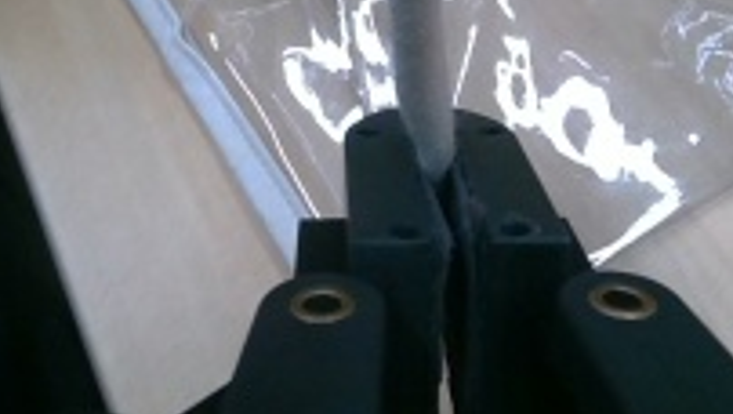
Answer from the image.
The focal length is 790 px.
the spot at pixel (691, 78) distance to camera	0.201 m
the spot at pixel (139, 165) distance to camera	0.199 m
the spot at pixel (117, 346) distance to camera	0.180 m
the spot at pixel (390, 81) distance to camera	0.206 m
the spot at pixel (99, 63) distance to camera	0.212 m
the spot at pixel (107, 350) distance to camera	0.180 m
